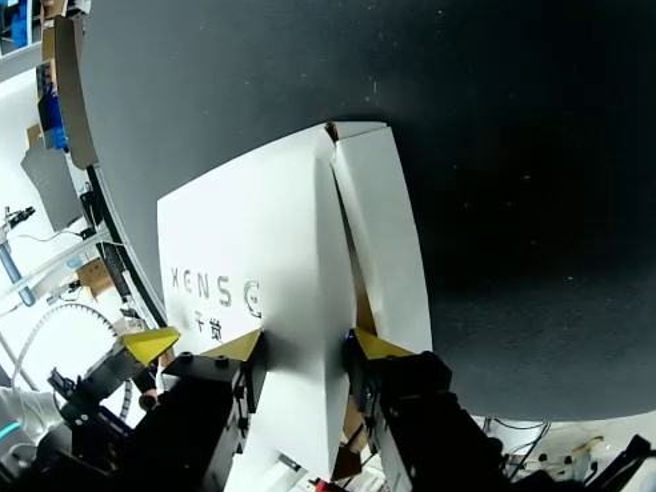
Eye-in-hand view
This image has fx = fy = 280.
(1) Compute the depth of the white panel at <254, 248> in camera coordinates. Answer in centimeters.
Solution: approx. 11.2 centimeters
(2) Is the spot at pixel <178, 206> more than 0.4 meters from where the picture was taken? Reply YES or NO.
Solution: NO
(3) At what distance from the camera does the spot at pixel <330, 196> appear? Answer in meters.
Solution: approx. 0.093 meters
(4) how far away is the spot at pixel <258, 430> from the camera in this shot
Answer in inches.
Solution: approx. 5.4 inches
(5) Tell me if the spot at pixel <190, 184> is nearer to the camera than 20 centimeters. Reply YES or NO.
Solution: YES
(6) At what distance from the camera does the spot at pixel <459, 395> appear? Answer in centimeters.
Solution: approx. 15.2 centimeters
